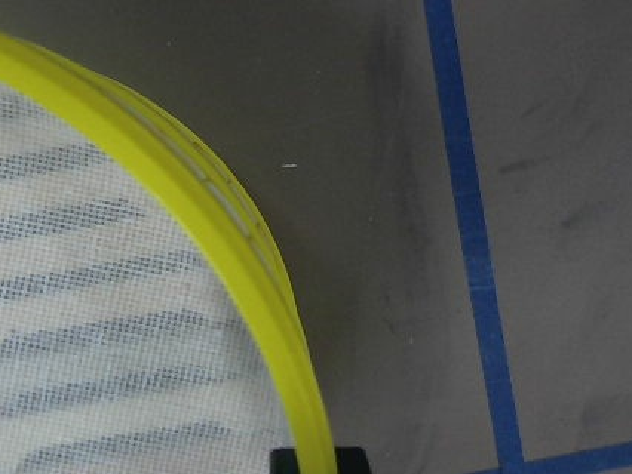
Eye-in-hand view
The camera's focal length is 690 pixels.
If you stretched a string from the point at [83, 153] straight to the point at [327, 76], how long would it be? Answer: roughly 0.120 meters
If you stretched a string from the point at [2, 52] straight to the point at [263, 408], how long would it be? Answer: roughly 0.094 meters
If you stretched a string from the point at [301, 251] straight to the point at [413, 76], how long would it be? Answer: roughly 0.076 meters
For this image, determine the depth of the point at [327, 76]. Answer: roughly 0.250 meters
